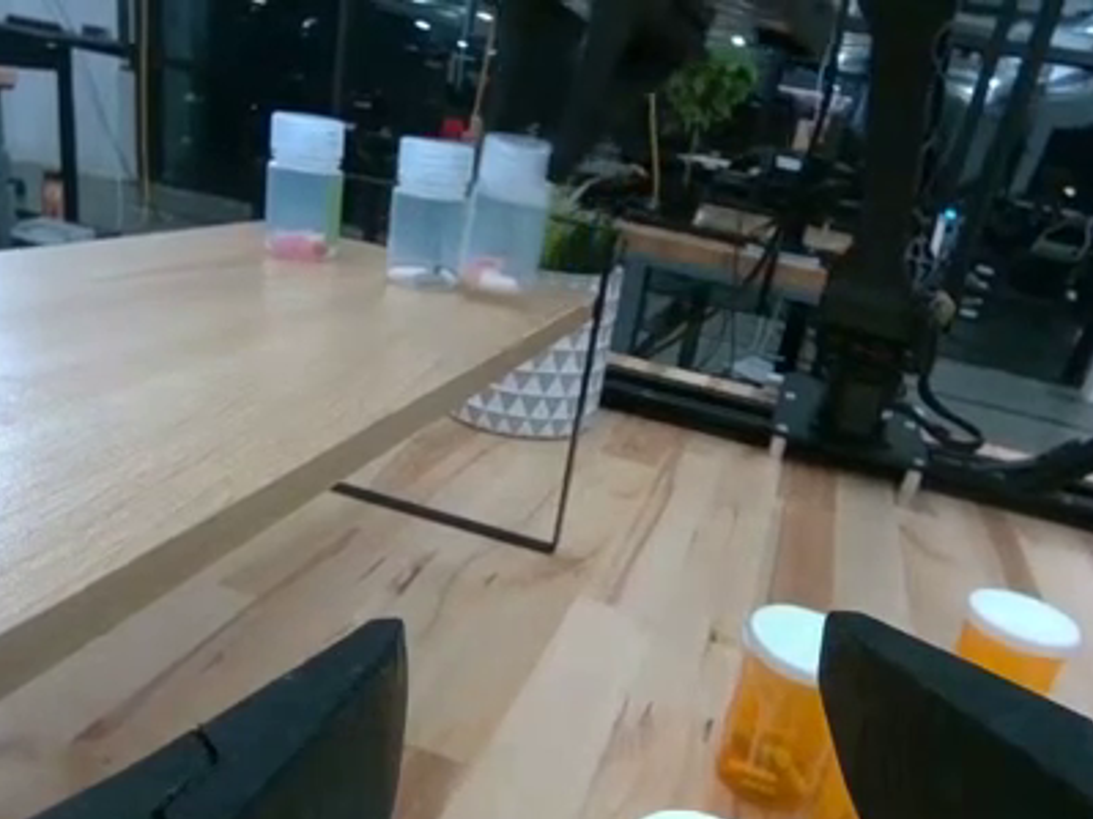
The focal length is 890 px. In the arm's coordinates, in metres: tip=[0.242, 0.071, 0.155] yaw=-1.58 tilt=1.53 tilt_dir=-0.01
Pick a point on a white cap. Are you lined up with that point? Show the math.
White cap: pixel (1012, 617)
Going straight down, the gripper lands: below the picture
Gap right in the picture ~ 0.213 m
Gap up in the picture ~ 0.237 m
Picture right, in the arm's axes = (cos(yaw), sin(yaw)) = (cos(-1.58), sin(-1.58)) = (-0.009, -1.000)
Picture up, in the arm's axes = (-sin(yaw), cos(yaw)) = (1.000, -0.009)
Move = gap right * picture right + gap up * picture up = 0.213 * (-0.009, -1.000) + 0.237 * (1.000, -0.009) = (0.235, -0.215) m
Target = tip + move = (0.242, 0.071) + (0.235, -0.215) = (0.477, -0.144) m
Length of the move = sqrt(0.235**2 + (-0.215)**2) = 0.319 m
Lined up (within 0.02 m)? 0.319 >= 0.02, so no
